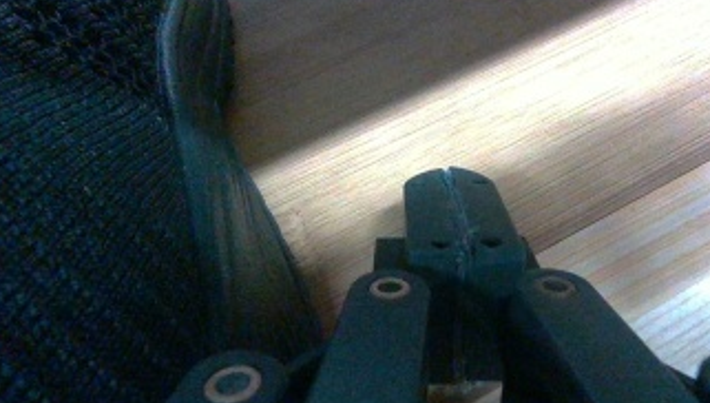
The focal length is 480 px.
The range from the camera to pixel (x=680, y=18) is 13.1 cm.
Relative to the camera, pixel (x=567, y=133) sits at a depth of 12.1 cm.
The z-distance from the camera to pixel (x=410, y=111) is 13.6 cm.
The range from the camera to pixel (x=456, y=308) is 7.7 cm.
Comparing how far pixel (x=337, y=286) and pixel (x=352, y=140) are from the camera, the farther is pixel (x=352, y=140).
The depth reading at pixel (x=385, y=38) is 15.3 cm.
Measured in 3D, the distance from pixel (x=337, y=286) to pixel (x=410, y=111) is 5.5 cm.
